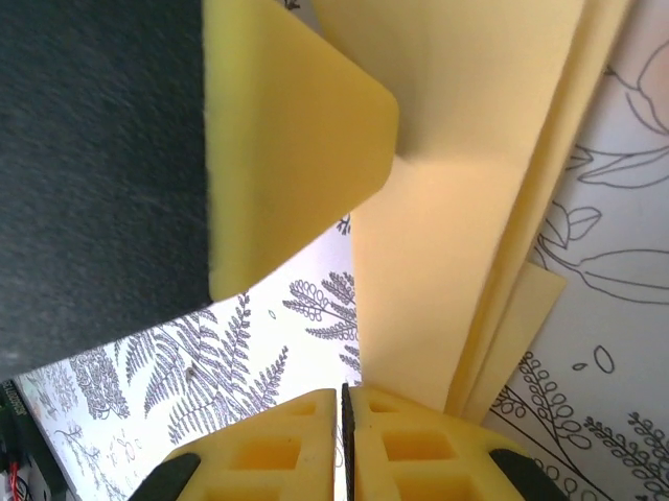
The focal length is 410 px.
<question>Is my end effector aligned on the paper at pixel (470, 68) inside 1 inch?</question>
<answer>No</answer>
<question>Give the distance from the end effector fingertips to the yellow block at pixel (300, 124). Reply in plain English.</question>
<answer>The yellow block at pixel (300, 124) is 2.7 inches away.</answer>
